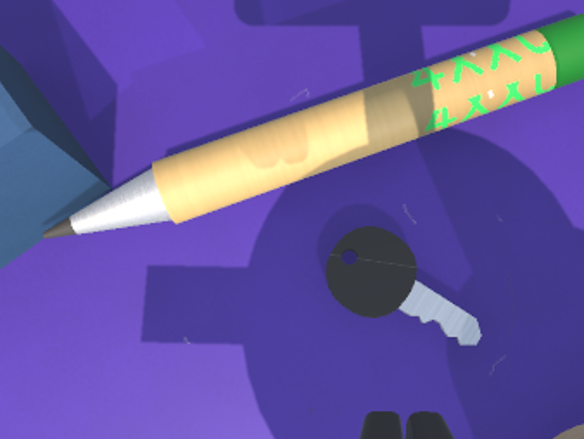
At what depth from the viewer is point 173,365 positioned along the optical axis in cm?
16.4

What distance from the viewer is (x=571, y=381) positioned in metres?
0.155

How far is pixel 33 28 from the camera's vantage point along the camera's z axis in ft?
0.617

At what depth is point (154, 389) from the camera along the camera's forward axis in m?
0.163

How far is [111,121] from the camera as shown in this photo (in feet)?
0.590

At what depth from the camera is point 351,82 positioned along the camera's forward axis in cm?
17.7

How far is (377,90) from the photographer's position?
160 mm

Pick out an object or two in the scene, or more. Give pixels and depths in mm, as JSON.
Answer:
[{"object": "key", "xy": [391, 284], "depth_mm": 160}, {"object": "marker", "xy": [349, 128], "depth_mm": 157}]

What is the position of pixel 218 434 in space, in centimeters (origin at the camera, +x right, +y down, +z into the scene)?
(-1.7, 5.0, 15.9)

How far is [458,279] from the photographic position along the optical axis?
162 mm
